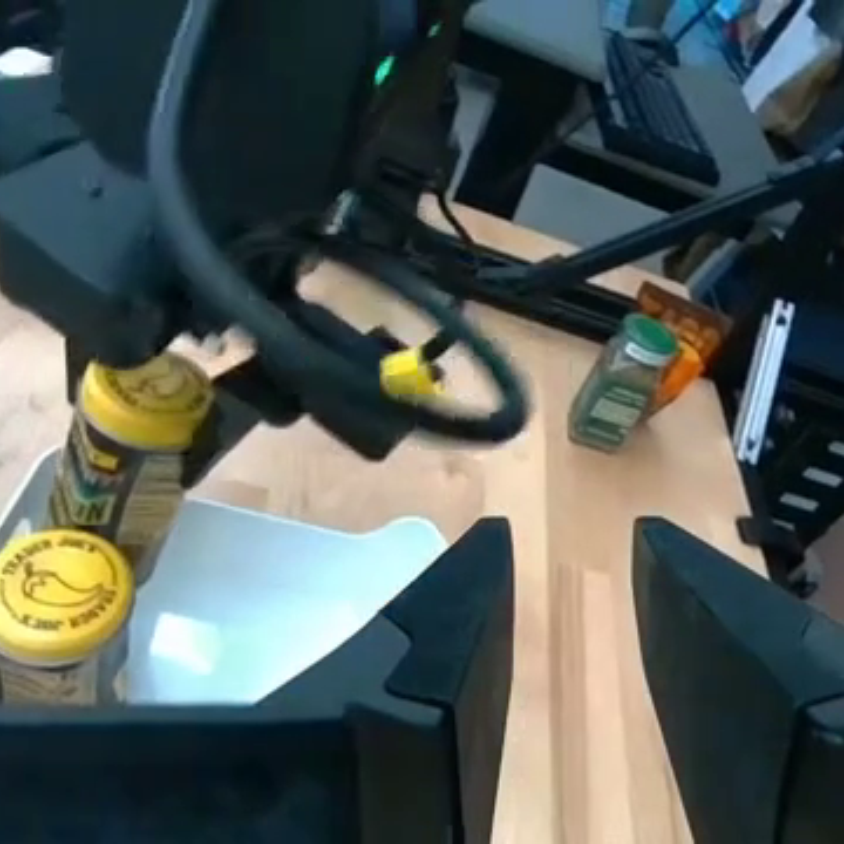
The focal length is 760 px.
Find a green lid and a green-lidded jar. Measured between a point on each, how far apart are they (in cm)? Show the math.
Green lid: pixel (645, 331), depth ≈ 56.4 cm
Green-lidded jar: pixel (620, 388), depth ≈ 57.8 cm
Gap across the image ≈ 4.4 cm
Depth gap = 57.8 − 56.4 = 1.4 cm
Distance = √(gap across the image² + depth gap²) = √(4.4² + 1.4²) = 4.6 cm
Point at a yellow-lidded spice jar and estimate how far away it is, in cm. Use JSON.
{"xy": [57, 582], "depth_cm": 26.8}
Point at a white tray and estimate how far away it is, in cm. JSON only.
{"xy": [270, 584], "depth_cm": 42.3}
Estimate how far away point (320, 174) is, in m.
0.156
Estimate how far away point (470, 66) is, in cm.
90.5
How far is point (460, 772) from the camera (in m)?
0.063
